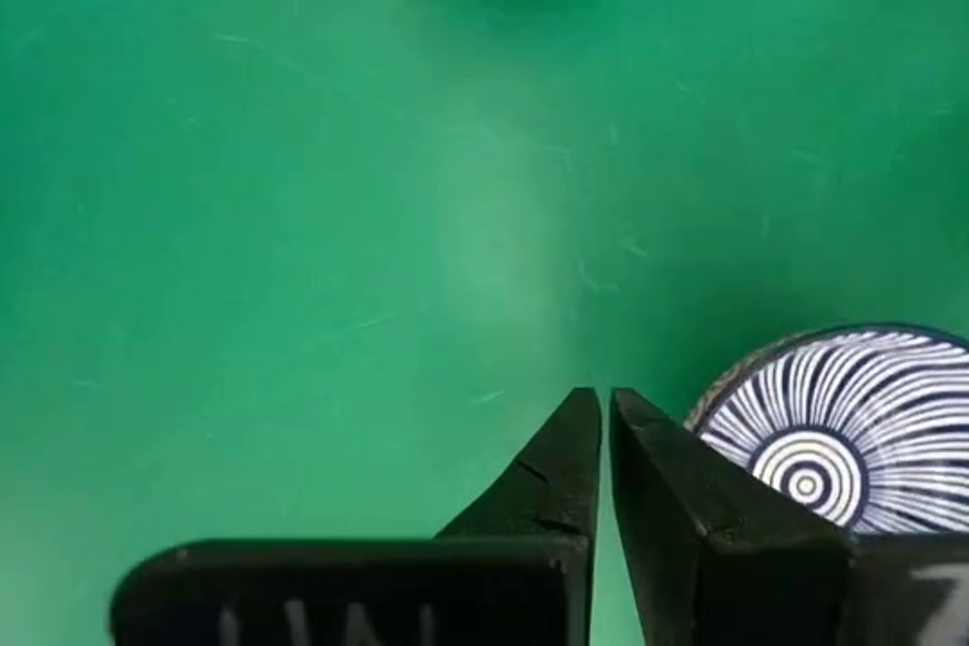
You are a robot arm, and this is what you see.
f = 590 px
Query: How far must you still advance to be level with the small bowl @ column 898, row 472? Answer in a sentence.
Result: Measured along the approach axis, the fingertips are short of the small bowl by 5.1 cm.
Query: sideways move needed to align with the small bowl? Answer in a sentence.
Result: The left-right offset of the small bowl with respect to the end effector is 8.9 cm right.
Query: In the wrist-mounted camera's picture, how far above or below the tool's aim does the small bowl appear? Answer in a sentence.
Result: The up/down move of the end effector in its own frame that lines it up with the small bowl is 4.5 cm down.
